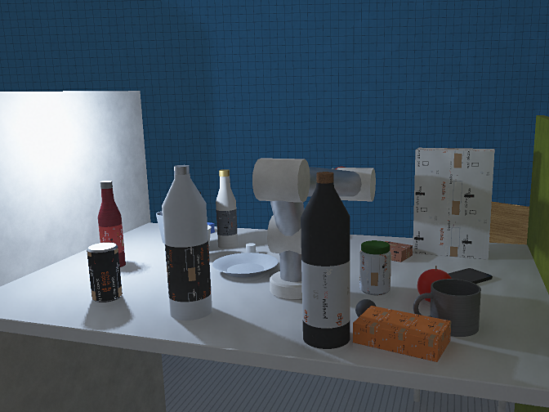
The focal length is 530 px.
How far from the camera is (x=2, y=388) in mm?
1336

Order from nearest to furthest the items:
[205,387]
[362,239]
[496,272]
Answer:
[496,272] → [362,239] → [205,387]

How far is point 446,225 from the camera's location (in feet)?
4.642

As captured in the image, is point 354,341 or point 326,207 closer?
point 326,207

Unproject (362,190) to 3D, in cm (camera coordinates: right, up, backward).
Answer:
(23.0, 4.2, -137.1)

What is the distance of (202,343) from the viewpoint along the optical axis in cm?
97.8

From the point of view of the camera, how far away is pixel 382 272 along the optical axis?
1160mm

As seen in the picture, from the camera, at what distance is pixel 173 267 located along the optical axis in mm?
1065

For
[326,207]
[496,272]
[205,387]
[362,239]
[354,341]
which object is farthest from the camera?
[205,387]

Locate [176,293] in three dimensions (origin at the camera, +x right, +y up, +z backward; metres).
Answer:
(-0.199, -0.176, -1.075)

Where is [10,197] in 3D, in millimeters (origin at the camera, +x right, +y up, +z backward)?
(-655, 21, -1335)

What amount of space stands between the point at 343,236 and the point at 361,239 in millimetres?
730

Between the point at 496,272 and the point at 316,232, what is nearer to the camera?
the point at 316,232

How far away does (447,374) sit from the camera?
2.749ft

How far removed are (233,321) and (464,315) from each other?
448 mm

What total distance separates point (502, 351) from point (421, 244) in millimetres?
568

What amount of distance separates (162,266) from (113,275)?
9.58 inches

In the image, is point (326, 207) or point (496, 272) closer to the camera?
point (326, 207)

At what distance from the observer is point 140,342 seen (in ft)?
3.339

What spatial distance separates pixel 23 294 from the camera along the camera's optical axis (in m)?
1.259

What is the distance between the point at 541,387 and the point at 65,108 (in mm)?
1342

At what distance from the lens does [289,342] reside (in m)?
0.971

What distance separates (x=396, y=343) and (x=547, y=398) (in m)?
0.244
